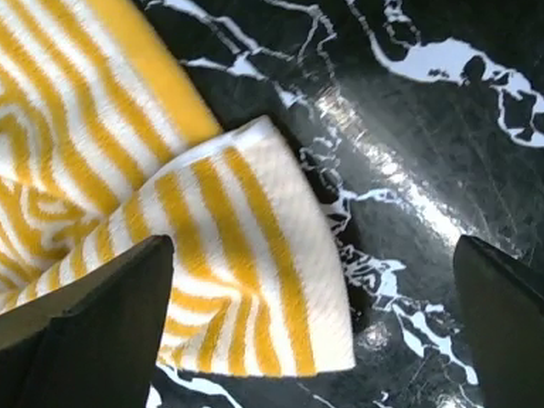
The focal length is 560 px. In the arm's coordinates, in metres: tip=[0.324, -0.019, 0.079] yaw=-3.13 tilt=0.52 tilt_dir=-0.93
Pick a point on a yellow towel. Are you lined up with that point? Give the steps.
Yellow towel: at (47, 140)
Spot straight below the gripper: (371, 151)
Gap right in the picture ~ -0.134 m
Gap up in the picture ~ -0.005 m
Picture right, in the arm's axes = (cos(yaw), sin(yaw)) = (cos(-3.13), sin(-3.13)) = (-1.000, -0.012)
Picture up, in the arm's axes = (-sin(yaw), cos(yaw)) = (0.012, -1.000)
Move = gap right * picture right + gap up * picture up = -0.134 * (-1.000, -0.012) + (-0.005) * (0.012, -1.000) = (0.134, 0.007) m
Goal = tip + move = (0.324, -0.019) + (0.134, 0.007) = (0.458, -0.012) m
Length of the move = sqrt(0.134**2 + 0.007**2) = 0.134 m
Lined up (within 0.02 m)? 0.134 >= 0.02, so no
